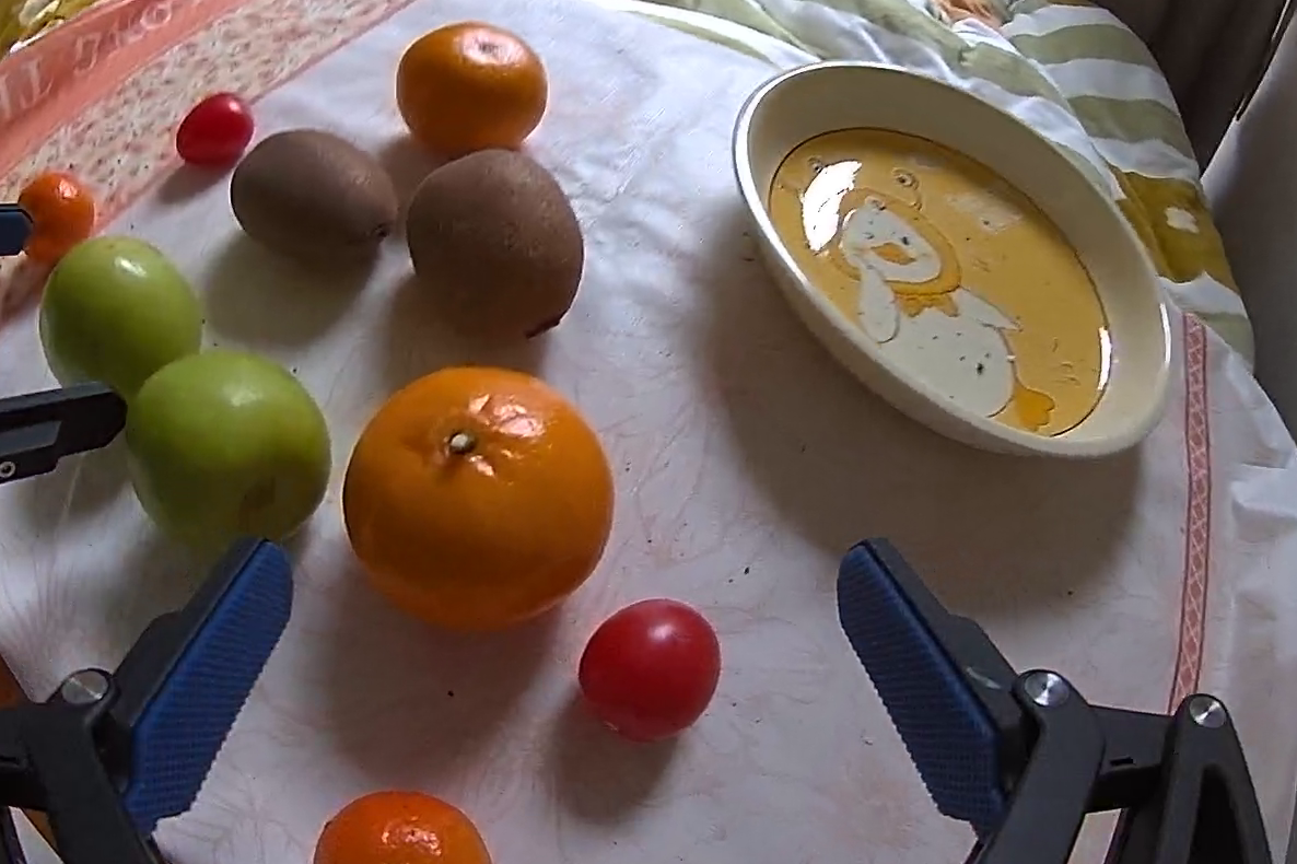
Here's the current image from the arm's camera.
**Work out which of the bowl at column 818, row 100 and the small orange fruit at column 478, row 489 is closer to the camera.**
The small orange fruit

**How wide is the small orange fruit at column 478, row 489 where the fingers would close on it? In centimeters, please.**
Roughly 6 cm

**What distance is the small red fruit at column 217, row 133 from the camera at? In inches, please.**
Roughly 9 in

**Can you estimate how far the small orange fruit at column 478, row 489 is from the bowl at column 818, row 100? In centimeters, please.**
Roughly 22 cm

